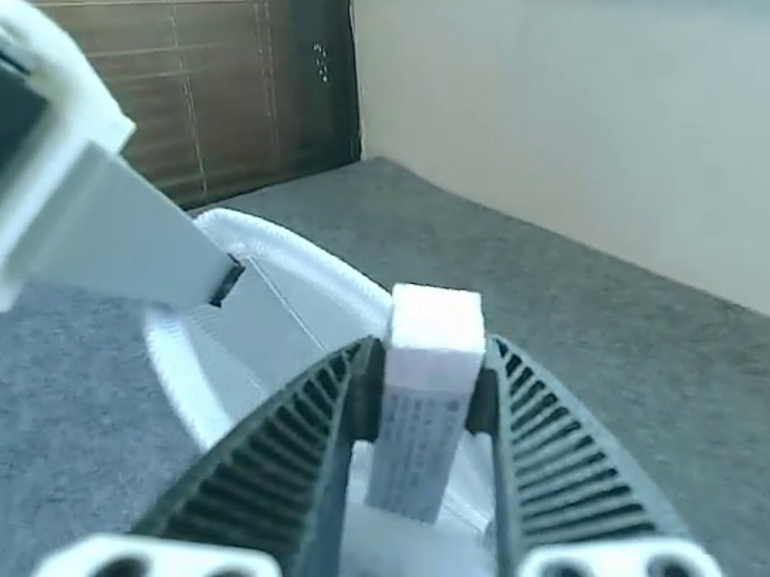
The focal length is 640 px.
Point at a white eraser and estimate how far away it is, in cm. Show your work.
Pixel: (434, 323)
Opposite edges: (382, 398), (468, 409)
Apparent size = √((468 - 382)² + (409 - 398)²) = 87 px
Actual size ≈ 1.7 cm
Depth = focal length · actual size / apparent size = 640 · 1.7 / 87 = 12.5 cm
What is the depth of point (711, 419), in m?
0.391
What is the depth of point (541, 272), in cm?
54.1
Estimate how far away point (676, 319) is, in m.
0.482
